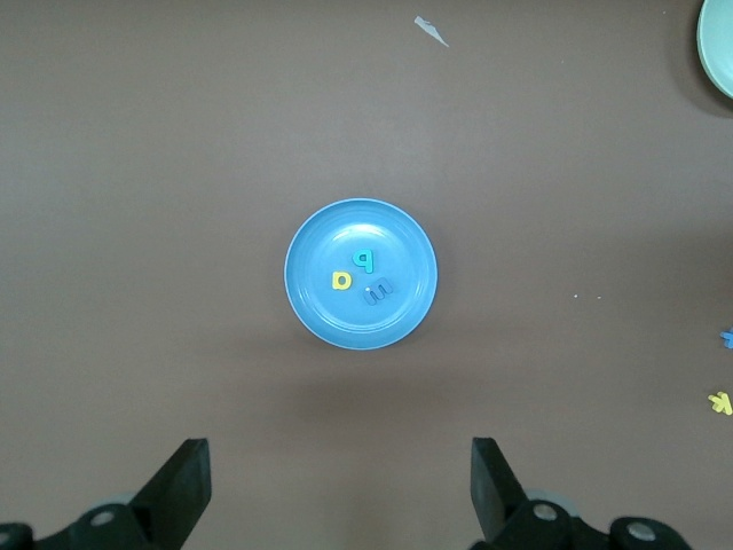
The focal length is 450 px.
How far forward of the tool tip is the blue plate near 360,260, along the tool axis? Around 0.434 meters.
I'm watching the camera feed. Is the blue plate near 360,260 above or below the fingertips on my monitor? Above.
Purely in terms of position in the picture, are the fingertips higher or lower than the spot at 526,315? Lower.
